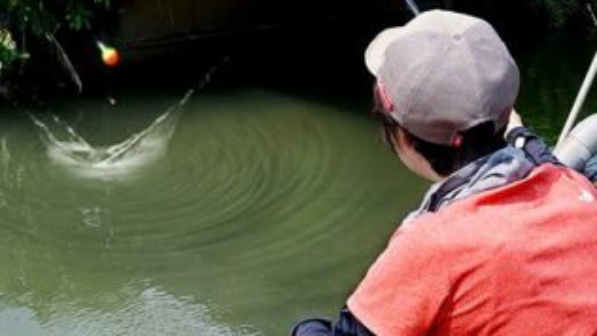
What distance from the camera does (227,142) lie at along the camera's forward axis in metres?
8.33

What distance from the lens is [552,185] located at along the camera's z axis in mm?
2119

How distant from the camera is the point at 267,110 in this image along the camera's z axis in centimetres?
919

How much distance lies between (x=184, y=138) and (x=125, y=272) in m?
2.49

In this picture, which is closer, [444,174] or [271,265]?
[444,174]

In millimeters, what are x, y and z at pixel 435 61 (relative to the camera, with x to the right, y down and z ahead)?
(254, -198, 2148)

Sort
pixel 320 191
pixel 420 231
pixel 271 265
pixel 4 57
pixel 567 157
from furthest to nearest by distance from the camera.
1. pixel 4 57
2. pixel 320 191
3. pixel 271 265
4. pixel 567 157
5. pixel 420 231

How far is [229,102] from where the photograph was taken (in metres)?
9.33

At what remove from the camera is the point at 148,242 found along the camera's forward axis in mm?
6396

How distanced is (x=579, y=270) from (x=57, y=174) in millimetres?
5876

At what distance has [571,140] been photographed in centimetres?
521

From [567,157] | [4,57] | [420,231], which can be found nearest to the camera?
[420,231]

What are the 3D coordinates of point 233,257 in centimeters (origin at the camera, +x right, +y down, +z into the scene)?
(-35, 48, 619)

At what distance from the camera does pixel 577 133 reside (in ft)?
17.1

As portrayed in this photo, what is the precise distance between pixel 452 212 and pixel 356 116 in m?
7.12

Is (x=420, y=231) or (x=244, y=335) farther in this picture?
(x=244, y=335)

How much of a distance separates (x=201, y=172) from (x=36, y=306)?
2.20 m

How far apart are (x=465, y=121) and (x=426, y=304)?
354mm

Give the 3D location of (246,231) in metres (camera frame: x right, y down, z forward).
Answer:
(-0.30, 0.36, 6.57)

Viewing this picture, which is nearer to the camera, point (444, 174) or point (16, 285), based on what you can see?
point (444, 174)

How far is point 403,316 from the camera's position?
2.07 m

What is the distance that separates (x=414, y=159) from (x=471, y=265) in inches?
12.9

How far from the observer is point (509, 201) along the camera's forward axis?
6.76 feet
